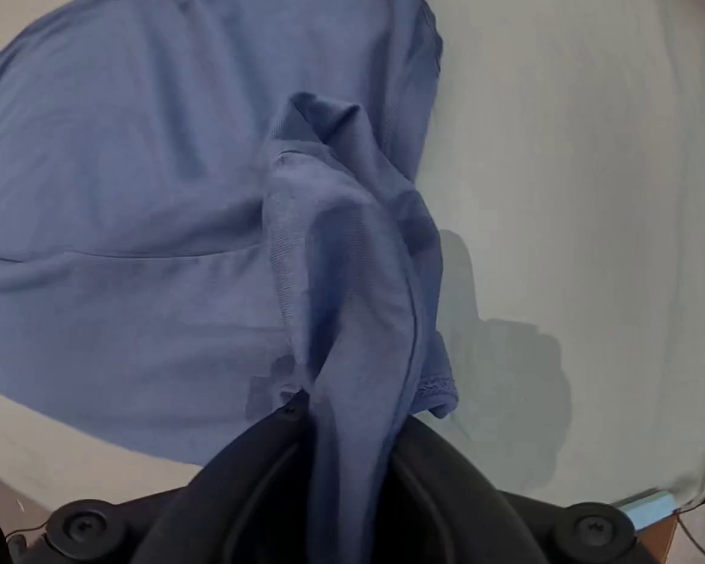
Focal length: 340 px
(1) Is the separation between pixel (640, 199) and the camera under 40 centimetres? (Y/N)
Solution: Y
(2) Compute the depth of pixel (416, 474) in camera coordinates. I need it in cm. Just the number.
Solution: 6.8
(3) What's the camera's distance to pixel (601, 21)? I need it in cm. Just the number.
Solution: 17.5
